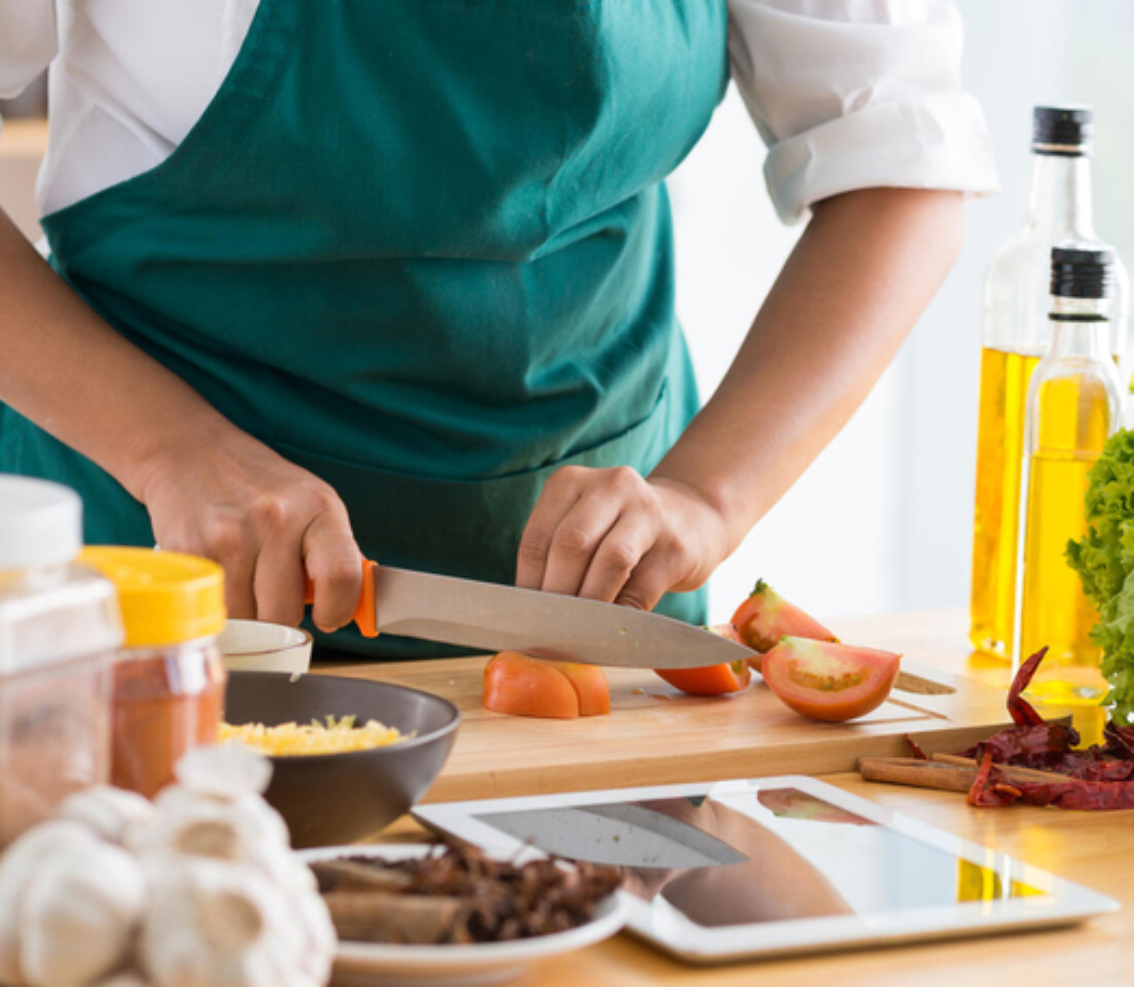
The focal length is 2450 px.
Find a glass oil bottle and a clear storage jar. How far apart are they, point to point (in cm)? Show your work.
Glass oil bottle: pixel (1022, 353), depth ≈ 136.7 cm
Clear storage jar: pixel (163, 661), depth ≈ 85.0 cm
Offset across the image ≈ 41.7 cm
Depth offset = 136.7 - 85.0 = 51.7 cm
Distance = sqrt(offset across the image^2 + depth offset^2) = sqrt(41.7^2 + 51.7^2) = 66.4 cm
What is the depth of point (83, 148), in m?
1.370
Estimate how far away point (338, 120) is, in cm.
130.5
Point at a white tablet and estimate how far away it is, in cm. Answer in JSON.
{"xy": [778, 869], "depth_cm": 98.6}
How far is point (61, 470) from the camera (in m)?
1.432
